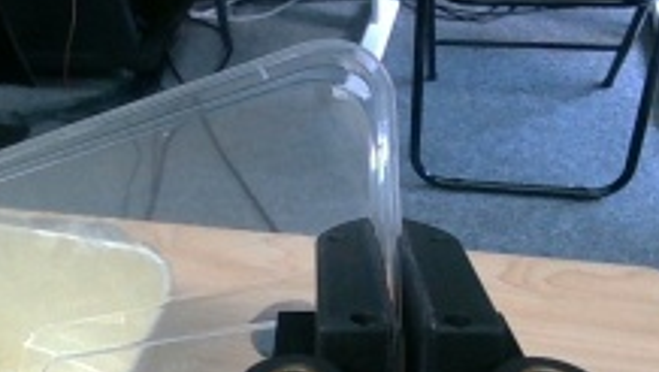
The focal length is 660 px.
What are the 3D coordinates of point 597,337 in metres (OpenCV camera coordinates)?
(0.165, 0.093, 0.400)

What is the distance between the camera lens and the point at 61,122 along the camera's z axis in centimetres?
162.9

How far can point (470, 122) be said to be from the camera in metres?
1.529

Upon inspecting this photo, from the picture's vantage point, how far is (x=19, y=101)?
1.687m

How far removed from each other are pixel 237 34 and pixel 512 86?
0.797 metres

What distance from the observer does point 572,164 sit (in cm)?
139.4

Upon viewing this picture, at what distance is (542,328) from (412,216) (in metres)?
0.915

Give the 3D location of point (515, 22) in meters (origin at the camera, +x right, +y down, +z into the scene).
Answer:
(0.492, -0.429, 1.800)

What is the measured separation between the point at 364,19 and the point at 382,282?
1.891 metres

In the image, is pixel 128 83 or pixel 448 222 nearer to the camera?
pixel 448 222

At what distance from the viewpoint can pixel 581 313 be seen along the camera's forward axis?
41.4 cm

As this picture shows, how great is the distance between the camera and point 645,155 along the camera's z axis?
139.7 centimetres

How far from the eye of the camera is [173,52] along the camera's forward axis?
189.2 cm

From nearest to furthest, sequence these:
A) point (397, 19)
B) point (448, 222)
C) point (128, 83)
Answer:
point (448, 222) → point (128, 83) → point (397, 19)

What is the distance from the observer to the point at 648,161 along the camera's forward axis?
138.1 cm

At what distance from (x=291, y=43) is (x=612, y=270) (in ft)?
5.027

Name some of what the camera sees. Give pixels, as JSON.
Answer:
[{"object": "clear plastic lid", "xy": [131, 189]}]

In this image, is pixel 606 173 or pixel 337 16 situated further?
pixel 337 16
